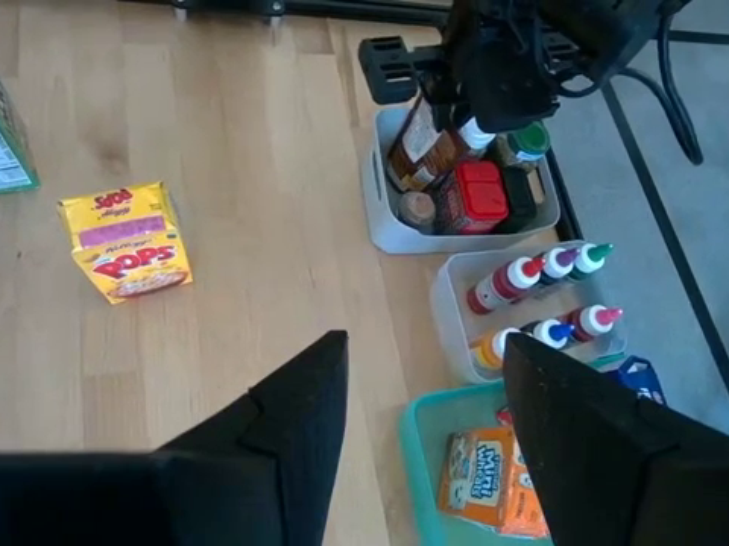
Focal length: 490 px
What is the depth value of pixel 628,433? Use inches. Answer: 2.4 in
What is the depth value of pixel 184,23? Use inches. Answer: 22.3 in
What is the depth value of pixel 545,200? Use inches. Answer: 21.0 in
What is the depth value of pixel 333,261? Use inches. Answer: 20.3 in
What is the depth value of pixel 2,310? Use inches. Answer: 16.6 in
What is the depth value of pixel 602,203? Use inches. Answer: 70.2 in
